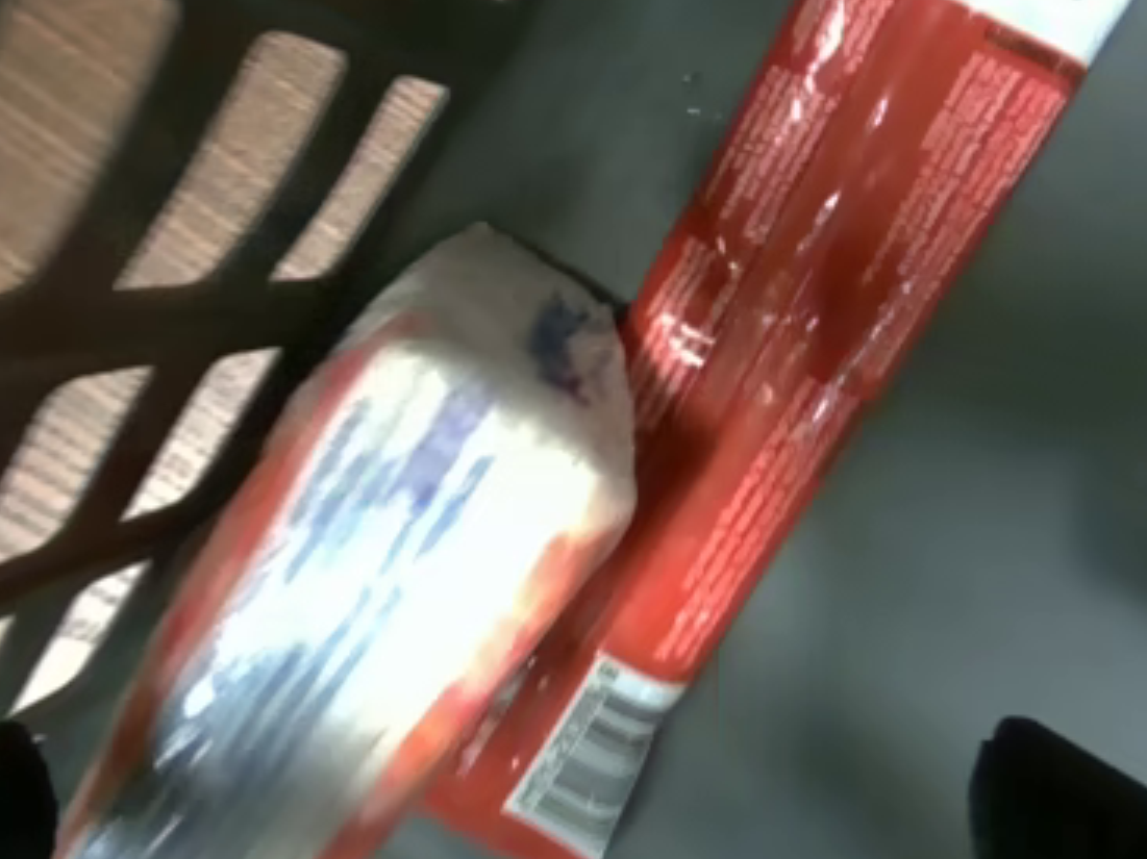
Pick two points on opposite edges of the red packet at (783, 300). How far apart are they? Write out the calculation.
Physical size ≈ 2.9 cm
Edges: (672, 230), (891, 369)
Size in pixels = √((891 - 672)² + (369 - 230)²) = 259 px
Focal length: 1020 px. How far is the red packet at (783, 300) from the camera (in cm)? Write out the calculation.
Distance from the camera = focal length · physical size / size in pixels = 1020 · 2.9 / 259 = 11.4 cm
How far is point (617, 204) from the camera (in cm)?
12.2
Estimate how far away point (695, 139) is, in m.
0.118
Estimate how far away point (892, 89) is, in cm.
10.4
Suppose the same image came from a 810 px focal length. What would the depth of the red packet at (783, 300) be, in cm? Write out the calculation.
Distance from the camera = focal length · physical size / size in pixels = 810 · 2.9 / 259 = 9.1 cm
